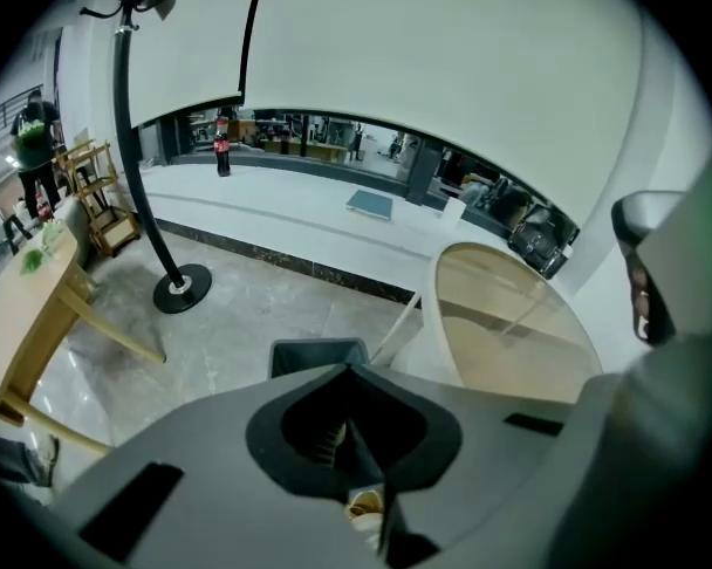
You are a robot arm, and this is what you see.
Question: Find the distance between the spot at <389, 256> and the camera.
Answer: 669 mm

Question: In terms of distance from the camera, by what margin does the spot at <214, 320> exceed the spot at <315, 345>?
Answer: 232 mm

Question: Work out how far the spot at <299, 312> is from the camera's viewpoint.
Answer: 688 mm

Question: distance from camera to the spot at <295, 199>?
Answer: 576 mm

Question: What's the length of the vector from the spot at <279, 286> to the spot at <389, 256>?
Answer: 490 mm

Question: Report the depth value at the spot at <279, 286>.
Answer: 748 mm

